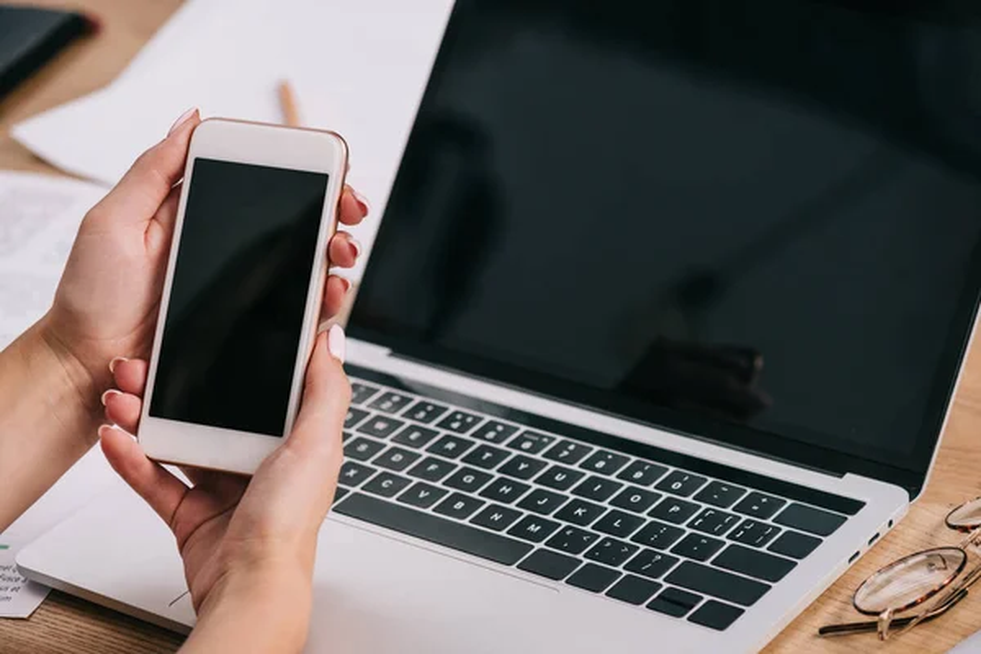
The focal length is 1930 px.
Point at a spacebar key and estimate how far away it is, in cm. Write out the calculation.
Position in the image: (434, 528)
Opposite edges: (340, 502), (527, 553)
Apparent span = √((527 − 340)² + (553 − 502)²) = 194 px
Actual span ≈ 8.2 cm
Depth = focal length × actual span / apparent span = 1930 × 8.2 / 194 = 81.6 cm
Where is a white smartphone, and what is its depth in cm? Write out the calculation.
Position in the image: (242, 293)
Opposite edges: (203, 466), (278, 126)
Apparent span = √((278 − 203)² + (466 − 126)²) = 348 px
Actual span ≈ 14.4 cm
Depth = focal length × actual span / apparent span = 1930 × 14.4 / 348 = 79.9 cm
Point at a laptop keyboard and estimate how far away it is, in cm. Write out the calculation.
Position in the image: (574, 504)
Opposite edges: (344, 445), (810, 553)
Apparent span = √((810 − 344)² + (553 − 445)²) = 478 px
Actual span ≈ 20.5 cm
Depth = focal length × actual span / apparent span = 1930 × 20.5 / 478 = 82.8 cm
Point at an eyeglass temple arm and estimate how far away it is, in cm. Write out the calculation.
Position in the image: (895, 622)
Opposite edges: (818, 635), (967, 595)
Apparent span = √((967 − 818)² + (635 − 595)²) = 154 px
Actual span ≈ 6.2 cm
Depth = focal length × actual span / apparent span = 1930 × 6.2 / 154 = 77.7 cm
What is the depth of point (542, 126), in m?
0.92
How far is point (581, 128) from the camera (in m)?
0.92
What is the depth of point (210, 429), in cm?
78.7
